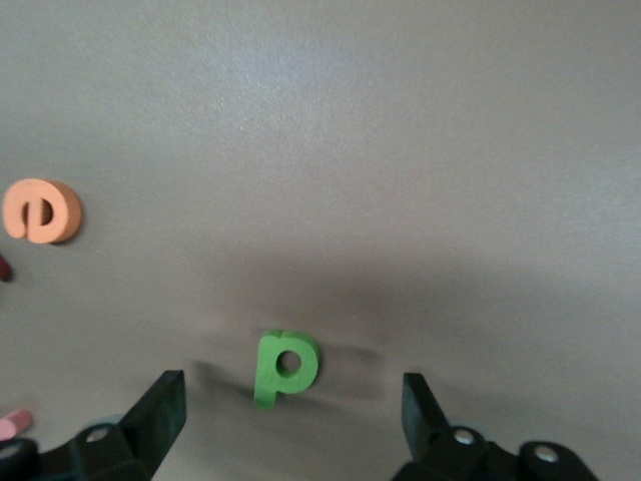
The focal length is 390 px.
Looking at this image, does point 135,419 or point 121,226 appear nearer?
point 135,419

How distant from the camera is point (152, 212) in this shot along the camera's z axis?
6.15 inches

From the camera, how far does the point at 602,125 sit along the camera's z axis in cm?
14.8

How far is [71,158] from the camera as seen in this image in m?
0.154

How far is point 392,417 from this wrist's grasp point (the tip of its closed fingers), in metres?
0.043

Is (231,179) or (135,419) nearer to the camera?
(135,419)

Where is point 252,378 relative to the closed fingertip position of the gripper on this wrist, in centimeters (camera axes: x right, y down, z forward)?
(-1.9, -0.2, 0.1)

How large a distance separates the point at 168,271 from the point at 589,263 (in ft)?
0.562

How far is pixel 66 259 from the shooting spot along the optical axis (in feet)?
0.523

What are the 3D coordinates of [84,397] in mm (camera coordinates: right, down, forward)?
(-104, 68, 167)

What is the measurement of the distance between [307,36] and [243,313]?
11.2 centimetres

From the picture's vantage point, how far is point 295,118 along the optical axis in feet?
0.494

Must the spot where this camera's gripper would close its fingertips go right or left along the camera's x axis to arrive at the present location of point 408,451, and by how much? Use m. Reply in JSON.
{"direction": "right", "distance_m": 0.048}

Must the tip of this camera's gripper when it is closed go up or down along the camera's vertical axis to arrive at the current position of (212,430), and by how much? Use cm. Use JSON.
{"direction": "down", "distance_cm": 2.2}

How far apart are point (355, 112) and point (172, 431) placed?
136 mm

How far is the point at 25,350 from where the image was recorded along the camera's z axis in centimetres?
16.5

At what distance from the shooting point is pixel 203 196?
0.155m

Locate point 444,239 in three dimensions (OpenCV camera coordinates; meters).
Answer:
(0.049, -0.001, 0.155)

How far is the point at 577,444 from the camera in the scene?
165 millimetres

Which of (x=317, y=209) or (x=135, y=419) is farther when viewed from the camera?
(x=317, y=209)

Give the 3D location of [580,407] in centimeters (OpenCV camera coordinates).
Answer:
(10.9, 7.0, 16.3)

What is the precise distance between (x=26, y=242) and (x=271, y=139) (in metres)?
0.110

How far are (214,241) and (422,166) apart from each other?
3.46 inches

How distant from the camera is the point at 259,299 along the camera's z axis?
16.0 centimetres

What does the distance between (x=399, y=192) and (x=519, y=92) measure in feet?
0.195
